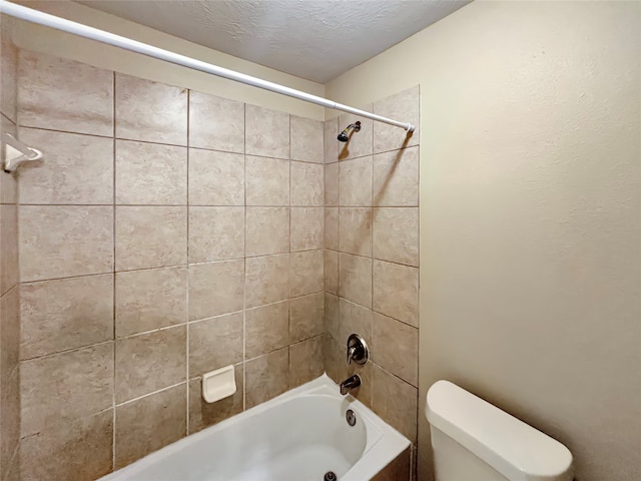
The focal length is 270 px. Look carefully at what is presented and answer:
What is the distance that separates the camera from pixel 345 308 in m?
1.65

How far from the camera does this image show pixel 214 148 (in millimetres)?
1361

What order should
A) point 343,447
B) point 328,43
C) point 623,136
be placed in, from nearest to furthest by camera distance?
point 623,136, point 328,43, point 343,447

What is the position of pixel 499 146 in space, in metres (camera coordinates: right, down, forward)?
(0.64, -0.33, 0.97)

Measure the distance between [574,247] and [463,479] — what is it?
830mm

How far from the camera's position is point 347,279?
162 cm

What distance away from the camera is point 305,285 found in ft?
5.65

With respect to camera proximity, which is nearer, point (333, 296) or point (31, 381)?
point (31, 381)

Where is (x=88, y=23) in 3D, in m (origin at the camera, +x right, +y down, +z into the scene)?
(-0.93, -0.87, 1.09)

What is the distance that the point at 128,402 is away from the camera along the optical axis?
3.96ft

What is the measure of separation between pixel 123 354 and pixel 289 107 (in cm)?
151

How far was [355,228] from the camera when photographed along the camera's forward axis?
155 cm

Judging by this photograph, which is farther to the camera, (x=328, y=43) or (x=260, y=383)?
(x=260, y=383)

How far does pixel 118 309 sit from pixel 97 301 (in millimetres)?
82

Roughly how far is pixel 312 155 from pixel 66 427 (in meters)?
1.72

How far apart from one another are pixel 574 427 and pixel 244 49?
1995 mm

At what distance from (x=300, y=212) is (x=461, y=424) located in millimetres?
1242

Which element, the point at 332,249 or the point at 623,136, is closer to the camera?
the point at 623,136

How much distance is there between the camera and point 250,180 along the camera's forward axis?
1477 millimetres

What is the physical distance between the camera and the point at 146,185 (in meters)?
1.20

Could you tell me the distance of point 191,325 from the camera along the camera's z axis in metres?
1.34

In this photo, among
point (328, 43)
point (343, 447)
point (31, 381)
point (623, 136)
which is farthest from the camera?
point (343, 447)

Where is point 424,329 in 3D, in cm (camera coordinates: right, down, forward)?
(47, 40, 124)
